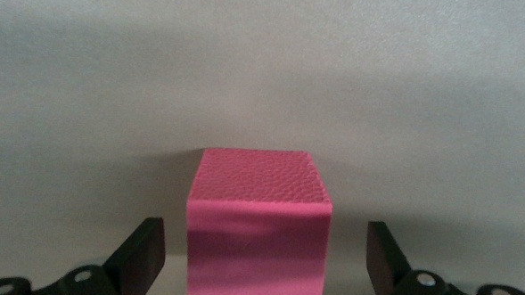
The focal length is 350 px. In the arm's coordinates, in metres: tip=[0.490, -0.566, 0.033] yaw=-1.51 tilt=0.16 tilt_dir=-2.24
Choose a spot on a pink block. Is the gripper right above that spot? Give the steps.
Pink block: at (260, 207)
Spot straight below the gripper: (266, 238)
Gap right in the image ≈ -0.002 m
Gap up in the image ≈ 0.026 m
Image right, in the arm's axes = (cos(yaw), sin(yaw)) = (cos(-1.51), sin(-1.51)) = (0.061, -0.998)
Image up, in the arm's axes = (-sin(yaw), cos(yaw)) = (0.998, 0.061)
Move = gap right · image right + gap up · image up = -0.002 · (0.061, -0.998) + 0.026 · (0.998, 0.061) = (0.026, 0.004) m
New position = tip + move = (0.490, -0.566) + (0.026, 0.004) = (0.516, -0.562) m
Distance to move = √(0.026² + 0.004²) = 0.026 m
Lined up (within 0.02 m)? 0.026 ≥ 0.02, so no
